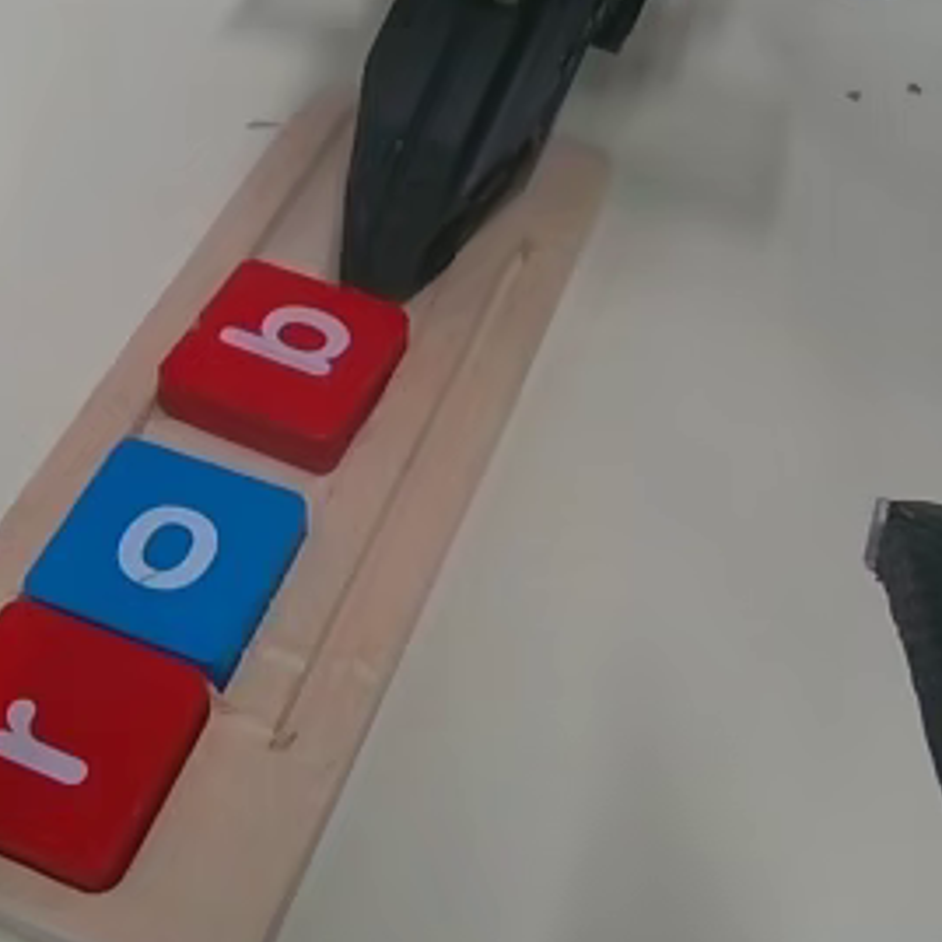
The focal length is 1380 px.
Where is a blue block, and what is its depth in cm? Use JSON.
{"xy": [176, 544], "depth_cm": 18.9}
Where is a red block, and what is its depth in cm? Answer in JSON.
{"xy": [285, 358], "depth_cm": 21.2}
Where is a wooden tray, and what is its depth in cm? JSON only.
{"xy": [183, 929], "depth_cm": 16.0}
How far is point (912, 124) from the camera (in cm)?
26.7
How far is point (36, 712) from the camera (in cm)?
17.3
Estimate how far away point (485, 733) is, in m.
0.181
